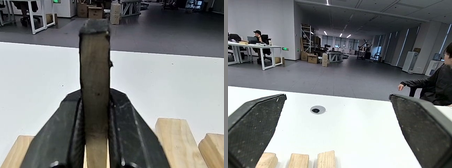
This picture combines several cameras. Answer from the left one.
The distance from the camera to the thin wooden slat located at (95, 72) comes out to 67 mm.
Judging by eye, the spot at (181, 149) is 161 mm from the camera.
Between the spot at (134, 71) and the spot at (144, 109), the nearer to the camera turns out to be the spot at (144, 109).
